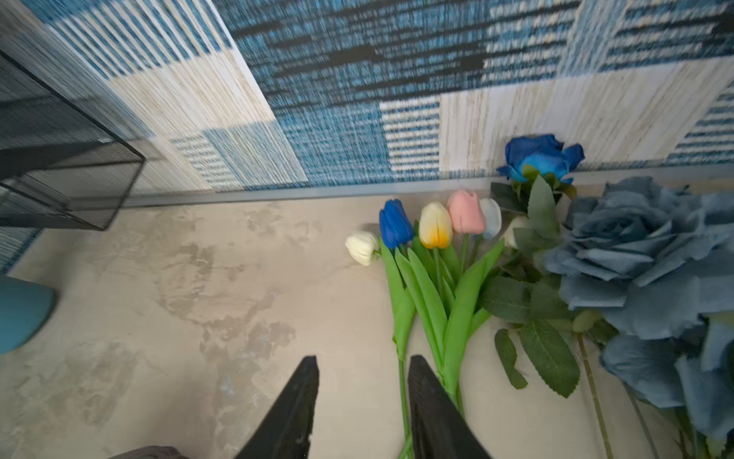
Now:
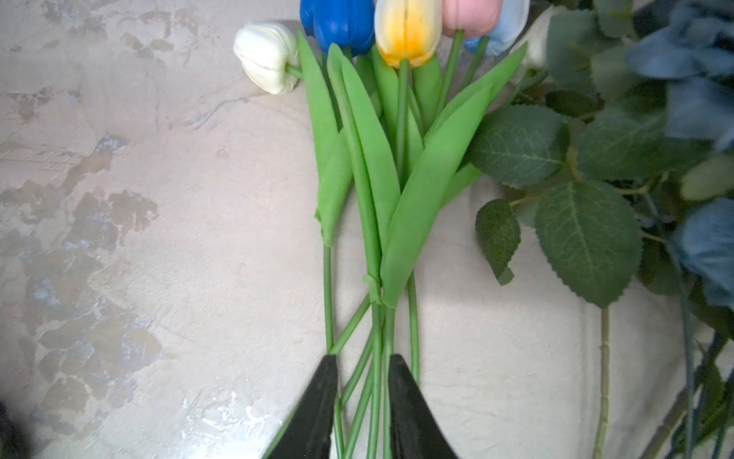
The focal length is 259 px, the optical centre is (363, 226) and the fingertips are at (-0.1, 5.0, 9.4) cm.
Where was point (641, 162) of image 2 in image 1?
[562, 310]
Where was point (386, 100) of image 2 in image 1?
[430, 270]
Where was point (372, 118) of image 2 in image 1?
[425, 276]
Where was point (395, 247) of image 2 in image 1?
[449, 352]
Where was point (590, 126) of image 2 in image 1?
[535, 291]
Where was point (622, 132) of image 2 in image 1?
[550, 294]
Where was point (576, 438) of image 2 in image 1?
out of view
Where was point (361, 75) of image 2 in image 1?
[417, 255]
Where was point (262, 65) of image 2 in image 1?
[361, 253]
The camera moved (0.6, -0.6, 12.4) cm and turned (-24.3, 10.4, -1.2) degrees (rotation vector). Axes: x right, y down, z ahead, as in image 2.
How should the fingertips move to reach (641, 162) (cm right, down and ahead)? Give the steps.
Match in image 1: (562, 310)
Lens distortion: small
Corrected for the turn = (562, 310) rotated by (24.3, -10.4, 1.2) degrees = (489, 197)
Shift in x = 489 - 641 = -152 px
Pixels from centre = 489 - 363 = 126 px
Depth = (focal length * move right - pixels from centre * move ahead) / shift = (259 * 0.6 - 126 * 12.4) / (-152) = (155.4 - 1562.4) / (-152) = -1407 / (-152) = 9.3 cm
Right of the camera ≈ 10.0 cm
Down from the camera ≈ -2.1 cm
Offset = (right, down, depth) - fingertips = (10.0, -2.1, 9.3) - (-0.1, 5.0, 9.4) = (10.1, -7.1, -0.1) cm
Is that point where the fingertips would close? no
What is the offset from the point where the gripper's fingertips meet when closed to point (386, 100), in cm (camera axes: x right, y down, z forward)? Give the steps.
Match in image 1: (430, 270)
Lens distortion: small, but non-square pixels can throw off triangulation
Estimated depth ≈ 14.0 cm
Right of the camera ≈ 1.3 cm
Down from the camera ≈ -6.4 cm
Offset = (right, down, depth) - fingertips = (1.3, -6.4, 14.0) - (-0.1, 5.0, 9.4) = (1.4, -11.4, 4.6) cm
Is that point where the fingertips would close? no
